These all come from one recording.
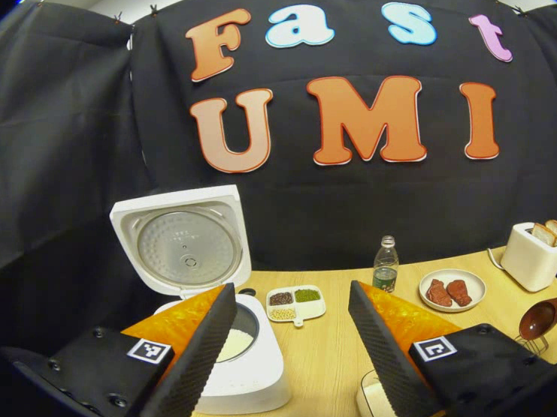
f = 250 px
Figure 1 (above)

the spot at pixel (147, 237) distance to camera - 16 in
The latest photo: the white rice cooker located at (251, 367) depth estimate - 11 in
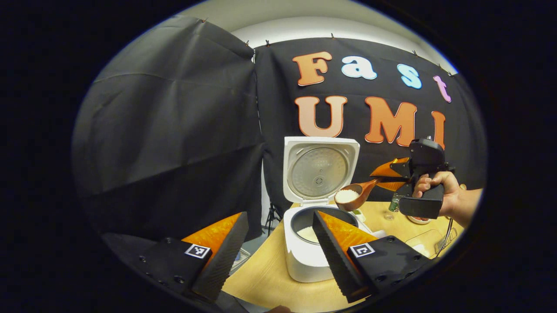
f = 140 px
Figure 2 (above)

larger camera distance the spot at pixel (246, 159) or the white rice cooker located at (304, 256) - The spot at pixel (246, 159)
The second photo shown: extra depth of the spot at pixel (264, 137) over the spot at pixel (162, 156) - 27 in
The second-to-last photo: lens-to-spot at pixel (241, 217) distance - 16 in
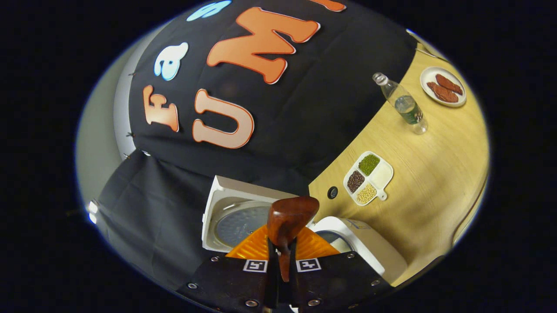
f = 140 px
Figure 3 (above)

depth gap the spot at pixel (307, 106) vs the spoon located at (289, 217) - 16 in
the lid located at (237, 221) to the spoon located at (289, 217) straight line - 7 in
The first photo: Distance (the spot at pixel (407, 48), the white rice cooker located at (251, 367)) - 38 in
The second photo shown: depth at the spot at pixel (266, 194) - 46 in
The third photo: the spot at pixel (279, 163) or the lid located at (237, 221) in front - The lid located at (237, 221)
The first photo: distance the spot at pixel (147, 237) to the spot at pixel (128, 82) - 36 in
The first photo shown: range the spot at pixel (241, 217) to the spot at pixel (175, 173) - 26 in
